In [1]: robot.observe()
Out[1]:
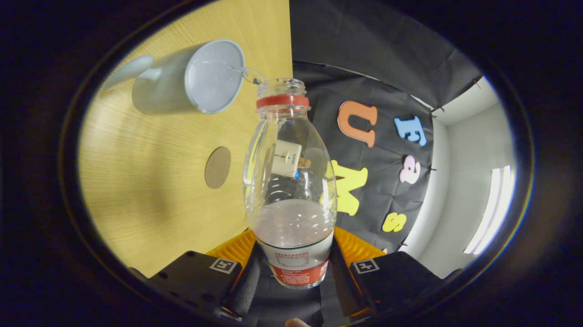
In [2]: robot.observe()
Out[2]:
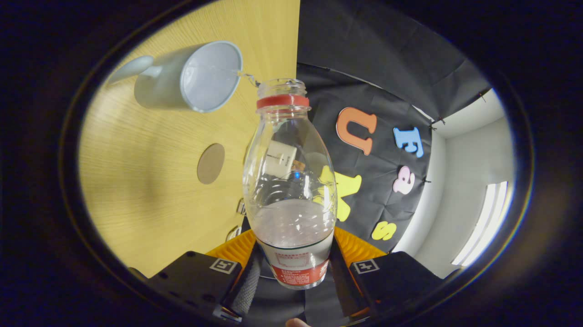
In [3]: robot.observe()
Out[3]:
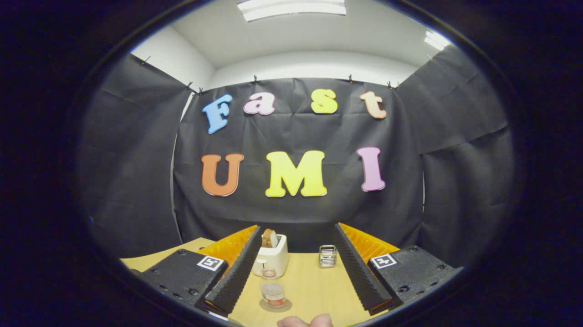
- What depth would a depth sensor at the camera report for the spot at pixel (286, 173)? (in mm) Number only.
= 830
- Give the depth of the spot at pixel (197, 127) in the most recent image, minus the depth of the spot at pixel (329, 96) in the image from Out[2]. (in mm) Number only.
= 156
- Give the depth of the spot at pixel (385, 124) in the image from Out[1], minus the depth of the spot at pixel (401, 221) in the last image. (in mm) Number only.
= 229
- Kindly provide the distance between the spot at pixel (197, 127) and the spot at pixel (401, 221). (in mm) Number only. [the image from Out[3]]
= 1702
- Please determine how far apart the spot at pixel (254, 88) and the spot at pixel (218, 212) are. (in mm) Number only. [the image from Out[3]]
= 1157
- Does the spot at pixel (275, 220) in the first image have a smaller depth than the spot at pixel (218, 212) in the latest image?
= yes
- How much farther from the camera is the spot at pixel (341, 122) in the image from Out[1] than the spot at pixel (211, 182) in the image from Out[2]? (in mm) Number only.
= 529
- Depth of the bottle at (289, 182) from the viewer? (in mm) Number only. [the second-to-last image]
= 82
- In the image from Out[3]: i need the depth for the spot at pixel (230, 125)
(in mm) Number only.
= 989
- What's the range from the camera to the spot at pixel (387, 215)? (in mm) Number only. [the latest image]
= 714
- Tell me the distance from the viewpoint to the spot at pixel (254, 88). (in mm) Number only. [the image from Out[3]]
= 1084
